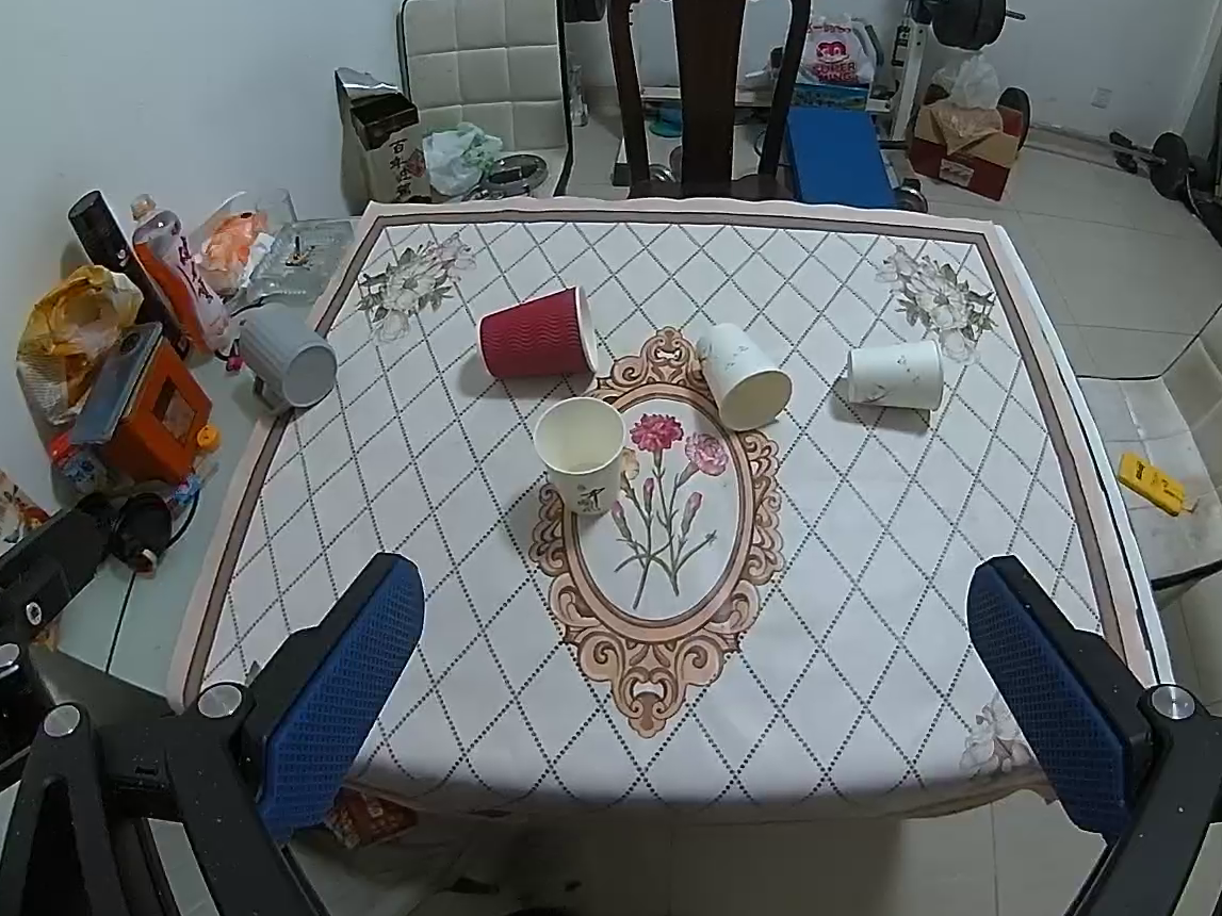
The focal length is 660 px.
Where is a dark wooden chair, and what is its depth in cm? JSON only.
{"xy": [710, 74], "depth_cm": 128.7}
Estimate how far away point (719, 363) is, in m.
0.596
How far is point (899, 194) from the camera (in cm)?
194.7
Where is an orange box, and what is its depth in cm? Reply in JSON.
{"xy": [150, 411], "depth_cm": 49.7}
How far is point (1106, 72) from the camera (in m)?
2.221
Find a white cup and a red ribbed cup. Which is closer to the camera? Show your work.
White cup: pixel (581, 448), depth ~ 52.0 cm
Red ribbed cup: pixel (534, 336), depth ~ 60.1 cm
Comparison: 52.0 < 60.1
Closer: white cup
